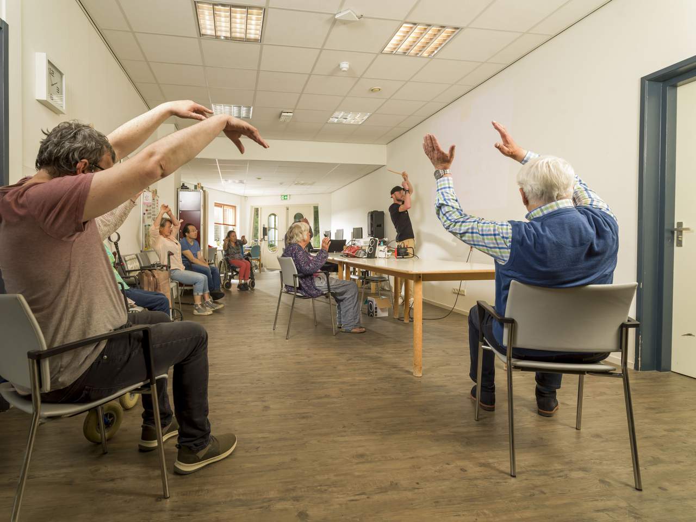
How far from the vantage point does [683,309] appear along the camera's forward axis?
2857 mm

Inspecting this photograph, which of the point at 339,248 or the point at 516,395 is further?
the point at 339,248

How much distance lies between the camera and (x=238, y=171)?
31.1 feet

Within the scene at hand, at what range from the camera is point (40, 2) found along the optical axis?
8.73ft

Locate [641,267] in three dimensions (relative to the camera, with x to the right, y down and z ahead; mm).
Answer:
(2104, 49, 2898)

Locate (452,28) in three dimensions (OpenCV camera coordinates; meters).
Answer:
(0.96, -2.15, 3.73)

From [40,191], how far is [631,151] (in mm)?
3553

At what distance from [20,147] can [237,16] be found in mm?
2102

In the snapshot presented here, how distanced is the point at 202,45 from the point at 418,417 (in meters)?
3.96

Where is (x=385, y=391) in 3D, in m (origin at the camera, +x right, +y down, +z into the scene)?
(0.23, 0.80, 2.48)

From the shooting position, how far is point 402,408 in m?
2.21

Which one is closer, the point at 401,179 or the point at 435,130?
the point at 435,130

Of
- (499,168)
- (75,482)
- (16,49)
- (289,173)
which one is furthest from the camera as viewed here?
(289,173)

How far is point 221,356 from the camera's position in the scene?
3221 mm

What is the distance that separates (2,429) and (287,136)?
20.9ft

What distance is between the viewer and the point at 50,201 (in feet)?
3.45

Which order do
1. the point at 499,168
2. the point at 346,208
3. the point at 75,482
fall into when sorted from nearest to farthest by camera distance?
the point at 75,482 < the point at 499,168 < the point at 346,208

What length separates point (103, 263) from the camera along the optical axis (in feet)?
4.26

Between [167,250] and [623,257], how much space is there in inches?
188

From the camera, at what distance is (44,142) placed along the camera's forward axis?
1.23 metres

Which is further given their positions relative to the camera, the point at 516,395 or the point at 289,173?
the point at 289,173

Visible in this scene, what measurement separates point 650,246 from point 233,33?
3.94 meters

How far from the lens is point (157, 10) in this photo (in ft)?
11.2
